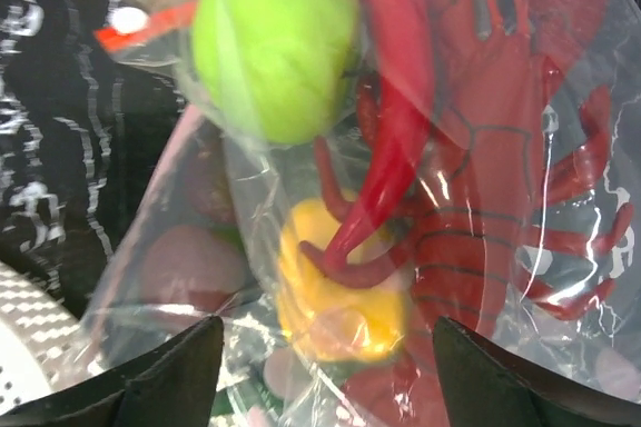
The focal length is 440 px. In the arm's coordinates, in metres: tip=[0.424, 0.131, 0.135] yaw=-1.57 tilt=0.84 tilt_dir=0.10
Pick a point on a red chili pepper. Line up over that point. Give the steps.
Red chili pepper: pixel (400, 21)
Spot straight below the gripper: (339, 310)
Error right in the picture ~ 0.027 m
Error up in the picture ~ 0.126 m
Picture right, in the arm's axes = (cos(yaw), sin(yaw)) = (cos(-1.57), sin(-1.57)) = (0.001, -1.000)
Picture up, in the arm's axes = (-sin(yaw), cos(yaw)) = (1.000, 0.001)
Move = error right * picture right + error up * picture up = 0.027 * (0.001, -1.000) + 0.126 * (1.000, 0.001) = (0.126, -0.027) m
New position = tip + move = (0.424, 0.131) + (0.126, -0.027) = (0.550, 0.104) m
Length of the move = sqrt(0.126**2 + (-0.027)**2) = 0.129 m
Already lined up (within 0.02 m)? 0.129 >= 0.02, so no
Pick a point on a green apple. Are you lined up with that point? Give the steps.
Green apple: pixel (272, 58)
Spot straight below the gripper: (339, 310)
Error right in the picture ~ -0.026 m
Error up in the picture ~ 0.106 m
Picture right, in the arm's axes = (cos(yaw), sin(yaw)) = (cos(-1.57), sin(-1.57)) = (0.001, -1.000)
Picture up, in the arm's axes = (-sin(yaw), cos(yaw)) = (1.000, 0.001)
Move = error right * picture right + error up * picture up = -0.026 * (0.001, -1.000) + 0.106 * (1.000, 0.001) = (0.106, 0.026) m
New position = tip + move = (0.424, 0.131) + (0.106, 0.026) = (0.530, 0.157) m
Length of the move = sqrt(0.106**2 + 0.026**2) = 0.109 m
Lined up (within 0.02 m)? 0.109 >= 0.02, so no
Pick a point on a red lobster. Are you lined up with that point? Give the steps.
Red lobster: pixel (481, 188)
Spot straight below the gripper: (339, 310)
Error right in the picture ~ 0.058 m
Error up in the picture ~ 0.051 m
Picture right, in the arm's axes = (cos(yaw), sin(yaw)) = (cos(-1.57), sin(-1.57)) = (0.001, -1.000)
Picture up, in the arm's axes = (-sin(yaw), cos(yaw)) = (1.000, 0.001)
Move = error right * picture right + error up * picture up = 0.058 * (0.001, -1.000) + 0.051 * (1.000, 0.001) = (0.051, -0.058) m
New position = tip + move = (0.424, 0.131) + (0.051, -0.058) = (0.475, 0.073) m
Length of the move = sqrt(0.051**2 + (-0.058)**2) = 0.077 m
Lined up (within 0.02 m)? 0.077 >= 0.02, so no
